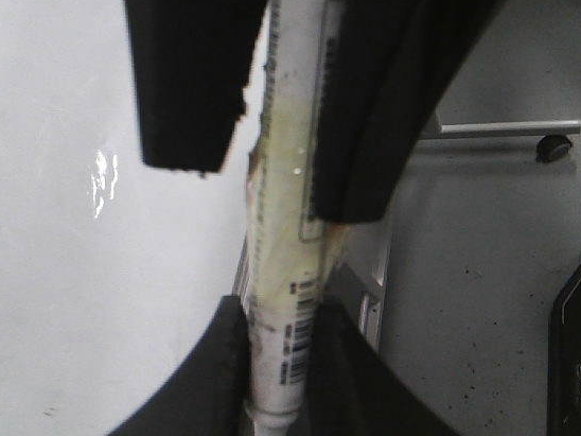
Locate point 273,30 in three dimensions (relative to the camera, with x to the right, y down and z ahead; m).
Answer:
(-0.002, -0.027, 0.073)

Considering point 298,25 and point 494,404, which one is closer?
point 298,25

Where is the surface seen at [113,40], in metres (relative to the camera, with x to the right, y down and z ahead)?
(-0.107, -0.107, 0.311)

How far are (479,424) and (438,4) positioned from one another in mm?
1018

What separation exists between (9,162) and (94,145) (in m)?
0.044

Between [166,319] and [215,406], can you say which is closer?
[215,406]

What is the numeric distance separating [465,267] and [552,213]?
0.194 metres

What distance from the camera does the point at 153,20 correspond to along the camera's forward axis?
0.233ft

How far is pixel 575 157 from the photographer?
1031 mm

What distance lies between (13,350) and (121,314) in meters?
0.052

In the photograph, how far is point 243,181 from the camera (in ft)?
1.098

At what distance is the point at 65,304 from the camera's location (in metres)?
0.271

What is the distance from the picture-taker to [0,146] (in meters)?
0.271

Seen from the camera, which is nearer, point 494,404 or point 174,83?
point 174,83

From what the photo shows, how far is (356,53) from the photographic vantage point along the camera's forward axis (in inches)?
2.72

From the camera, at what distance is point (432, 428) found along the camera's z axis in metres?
0.072

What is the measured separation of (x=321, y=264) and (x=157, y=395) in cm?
3.4

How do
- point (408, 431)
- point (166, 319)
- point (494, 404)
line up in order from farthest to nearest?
point (494, 404) → point (166, 319) → point (408, 431)

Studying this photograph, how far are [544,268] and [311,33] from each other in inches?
41.78

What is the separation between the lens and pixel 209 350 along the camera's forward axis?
88 millimetres

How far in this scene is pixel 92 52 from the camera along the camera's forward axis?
303 millimetres

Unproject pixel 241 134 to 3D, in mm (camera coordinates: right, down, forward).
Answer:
(-33, -55, 341)

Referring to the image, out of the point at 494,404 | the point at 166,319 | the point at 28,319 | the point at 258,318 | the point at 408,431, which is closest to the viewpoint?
the point at 408,431
